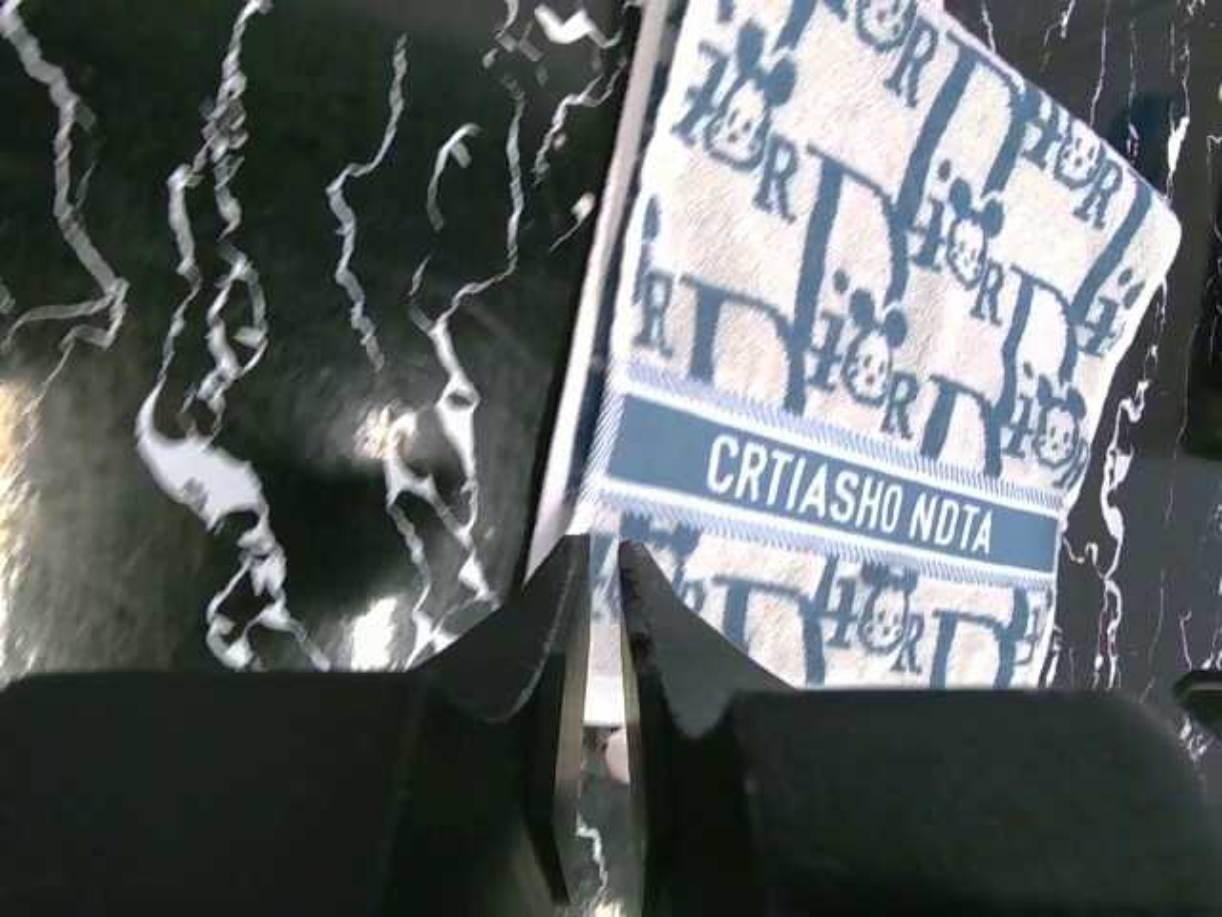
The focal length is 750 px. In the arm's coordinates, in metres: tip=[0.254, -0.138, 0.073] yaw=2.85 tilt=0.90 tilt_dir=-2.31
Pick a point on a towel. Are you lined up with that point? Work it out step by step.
Towel: at (892, 268)
Spot straight below the gripper: (490, 515)
Error right in the image ≈ 0.145 m
Error up in the image ≈ 0.081 m
Image right, in the arm's axes = (cos(yaw), sin(yaw)) = (cos(2.85), sin(2.85)) = (-0.958, 0.287)
Image up, in the arm's axes = (-sin(yaw), cos(yaw)) = (-0.287, -0.958)
Move = error right * image right + error up * image up = 0.145 * (-0.958, 0.287) + 0.081 * (-0.287, -0.958) = (-0.162, -0.036) m
Goal = tip + move = (0.254, -0.138) + (-0.162, -0.036) = (0.092, -0.174) m
Length of the move = sqrt((-0.162)^2 + (-0.036)^2) = 0.166 m
Lined up (within 0.02 m)? 0.166 >= 0.02, so no
